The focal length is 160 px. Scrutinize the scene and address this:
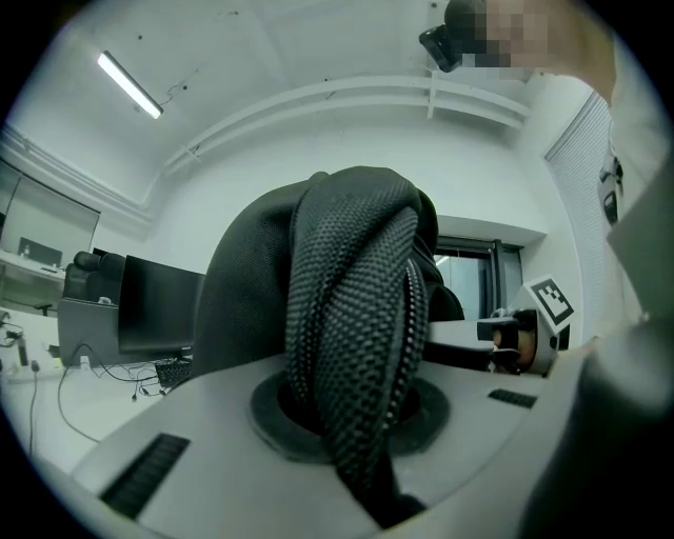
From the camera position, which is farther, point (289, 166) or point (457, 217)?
point (289, 166)

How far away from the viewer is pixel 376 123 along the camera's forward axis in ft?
4.00

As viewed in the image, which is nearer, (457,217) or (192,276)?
(192,276)

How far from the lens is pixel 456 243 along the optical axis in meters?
1.06

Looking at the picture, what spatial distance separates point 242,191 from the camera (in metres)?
1.36

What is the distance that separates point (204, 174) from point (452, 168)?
3.00 meters

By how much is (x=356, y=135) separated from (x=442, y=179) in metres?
0.88

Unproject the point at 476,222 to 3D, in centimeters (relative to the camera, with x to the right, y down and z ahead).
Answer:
(92.9, -30.8, 85.0)

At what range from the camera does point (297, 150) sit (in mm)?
1332

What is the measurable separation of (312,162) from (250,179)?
69.1 centimetres

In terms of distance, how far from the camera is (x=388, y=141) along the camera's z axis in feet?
3.72

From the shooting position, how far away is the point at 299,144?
4.422 ft

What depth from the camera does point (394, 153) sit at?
1.09 meters

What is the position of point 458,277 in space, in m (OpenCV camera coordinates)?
(0.931, 0.070, 1.061)

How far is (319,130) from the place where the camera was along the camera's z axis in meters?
1.35

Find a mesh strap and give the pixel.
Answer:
(353, 306)

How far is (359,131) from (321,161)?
0.52m
